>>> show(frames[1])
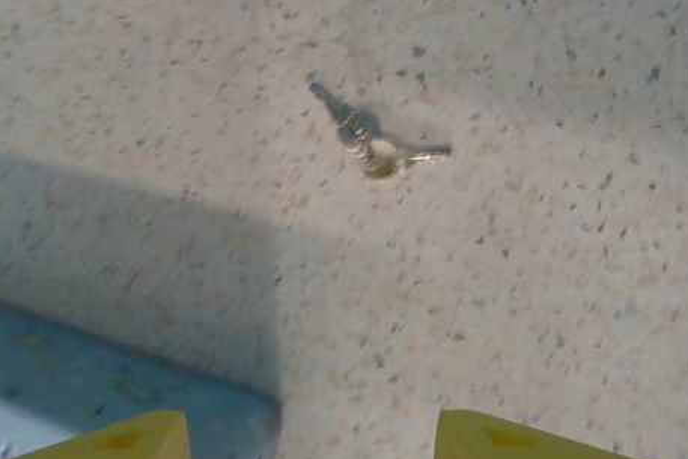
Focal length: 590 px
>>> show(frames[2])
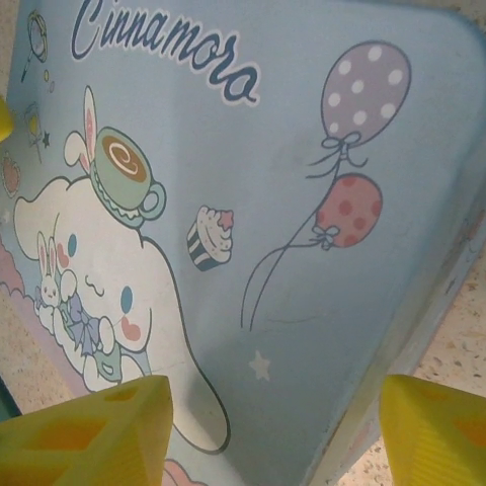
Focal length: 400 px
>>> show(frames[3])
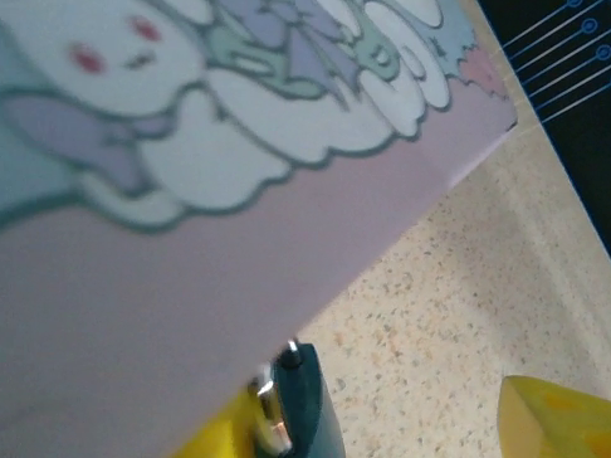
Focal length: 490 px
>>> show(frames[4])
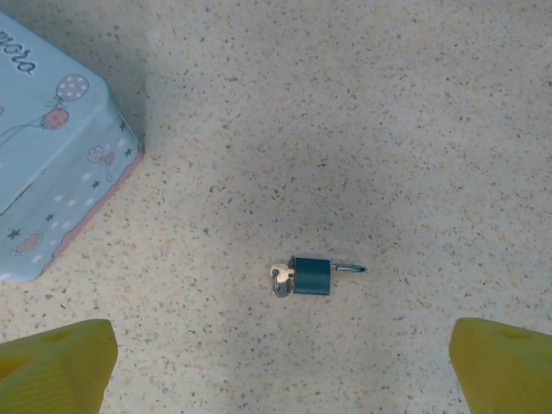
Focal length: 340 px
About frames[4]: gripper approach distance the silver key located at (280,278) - 12 centimetres
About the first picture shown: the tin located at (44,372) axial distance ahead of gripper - 7 centimetres
